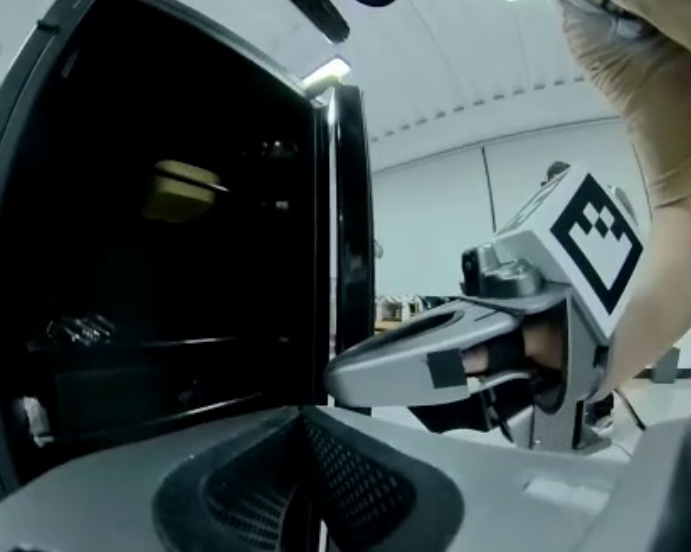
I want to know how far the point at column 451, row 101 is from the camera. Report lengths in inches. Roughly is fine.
102 inches
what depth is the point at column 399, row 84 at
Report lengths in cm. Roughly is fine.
236 centimeters
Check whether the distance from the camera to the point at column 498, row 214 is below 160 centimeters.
No
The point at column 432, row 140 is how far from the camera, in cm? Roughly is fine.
303 centimeters
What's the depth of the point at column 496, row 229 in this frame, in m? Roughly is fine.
2.80 meters
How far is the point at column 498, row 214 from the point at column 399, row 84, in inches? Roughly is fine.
71 inches
